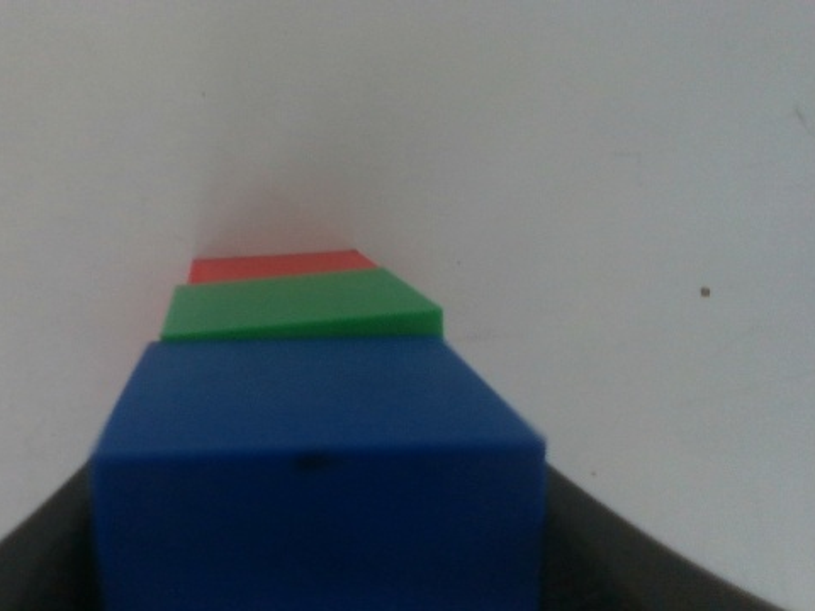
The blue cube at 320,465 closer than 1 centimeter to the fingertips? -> no
